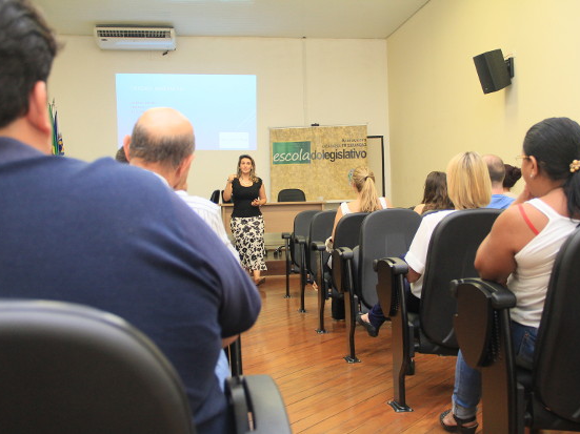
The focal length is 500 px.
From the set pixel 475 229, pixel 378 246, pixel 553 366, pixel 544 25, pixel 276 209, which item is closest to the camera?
pixel 553 366

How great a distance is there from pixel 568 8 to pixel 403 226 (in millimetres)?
2814

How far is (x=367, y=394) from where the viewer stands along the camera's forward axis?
8.21ft

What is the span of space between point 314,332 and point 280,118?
16.2 ft

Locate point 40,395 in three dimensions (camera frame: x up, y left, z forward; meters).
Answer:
(-0.17, 0.24, 0.48)

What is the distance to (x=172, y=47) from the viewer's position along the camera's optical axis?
25.0ft

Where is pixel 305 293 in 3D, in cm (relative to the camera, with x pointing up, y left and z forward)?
(-84, -17, 542)

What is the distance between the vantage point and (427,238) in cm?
211

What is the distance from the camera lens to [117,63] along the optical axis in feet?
25.1

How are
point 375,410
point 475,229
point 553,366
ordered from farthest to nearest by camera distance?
point 375,410, point 475,229, point 553,366

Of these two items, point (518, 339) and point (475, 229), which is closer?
point (518, 339)

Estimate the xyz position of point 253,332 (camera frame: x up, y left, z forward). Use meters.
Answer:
(-0.90, 0.29, 3.86)

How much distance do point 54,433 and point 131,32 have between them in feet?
25.2

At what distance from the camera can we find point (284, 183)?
7.95 meters

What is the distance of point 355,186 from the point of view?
139 inches

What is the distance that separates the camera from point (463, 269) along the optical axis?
195 cm

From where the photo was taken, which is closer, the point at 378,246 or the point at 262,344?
the point at 378,246

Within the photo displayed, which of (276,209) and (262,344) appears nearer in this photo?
(262,344)

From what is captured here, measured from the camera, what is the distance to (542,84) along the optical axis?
4.55 meters

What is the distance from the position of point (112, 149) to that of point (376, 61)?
4516 mm

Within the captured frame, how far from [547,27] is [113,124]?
236 inches

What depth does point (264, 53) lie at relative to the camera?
26.1 ft

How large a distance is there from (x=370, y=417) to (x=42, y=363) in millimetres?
2018
